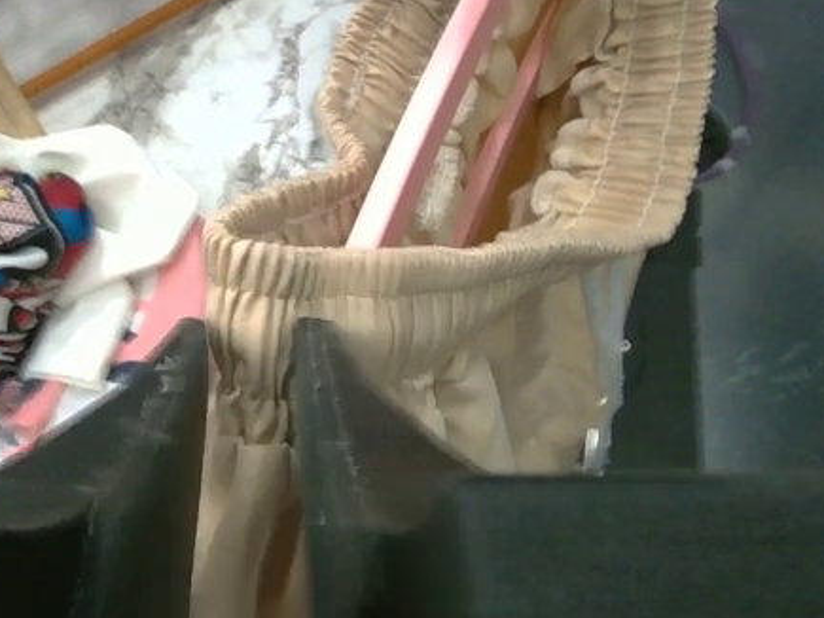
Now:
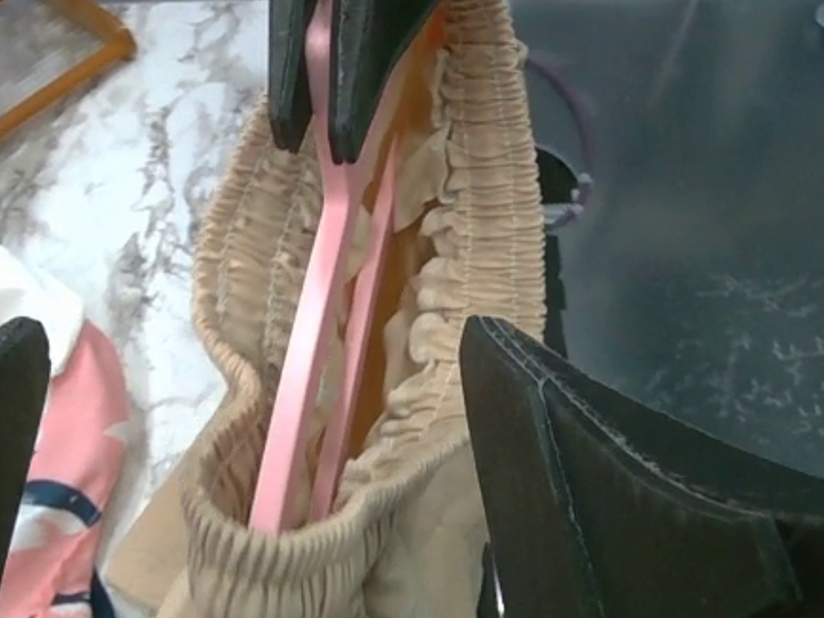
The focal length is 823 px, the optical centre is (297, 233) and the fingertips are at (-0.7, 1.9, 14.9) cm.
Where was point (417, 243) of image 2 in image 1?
[561, 108]
